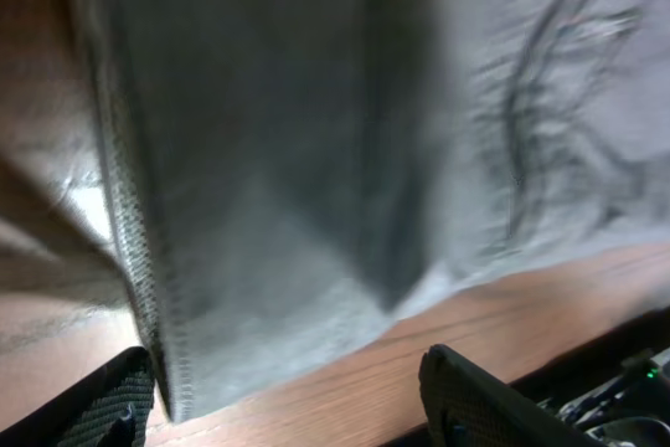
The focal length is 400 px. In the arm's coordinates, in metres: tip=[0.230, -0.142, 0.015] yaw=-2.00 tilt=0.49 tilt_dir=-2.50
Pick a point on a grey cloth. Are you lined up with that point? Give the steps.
Grey cloth: pixel (386, 153)
Where the gripper would land: (247, 295)
Offset right in the picture ≈ 0.045 m
Offset up in the picture ≈ 0.031 m
Picture right, in the arm's axes = (cos(yaw), sin(yaw)) = (cos(-2.00), sin(-2.00)) = (-0.416, -0.909)
Picture up, in the arm's axes = (-sin(yaw), cos(yaw)) = (0.909, -0.416)
Move = offset right × picture right + offset up × picture up = 0.045 × (-0.416, -0.909) + 0.031 × (0.909, -0.416) = (0.009, -0.054) m
Target = tip + move = (0.230, -0.142) + (0.009, -0.054) = (0.239, -0.196) m
Length of the move = √(0.009² + (-0.054)²) = 0.055 m
Lined up (within 0.02 m)? 0.055 ≥ 0.02, so no
